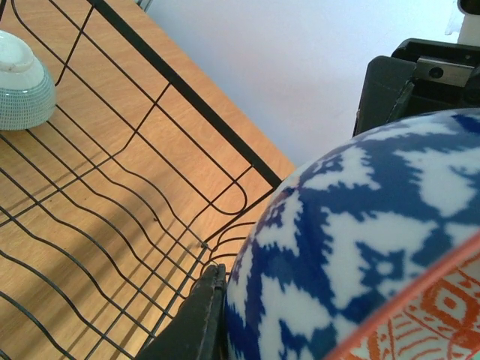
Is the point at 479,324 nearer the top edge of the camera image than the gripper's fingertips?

no

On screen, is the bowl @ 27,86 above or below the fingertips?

above

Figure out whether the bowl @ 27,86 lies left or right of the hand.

left

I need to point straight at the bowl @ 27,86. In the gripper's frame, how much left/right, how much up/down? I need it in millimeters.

left: 220 millimeters; up: 26 millimeters

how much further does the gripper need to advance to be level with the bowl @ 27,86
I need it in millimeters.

roughly 235 millimeters

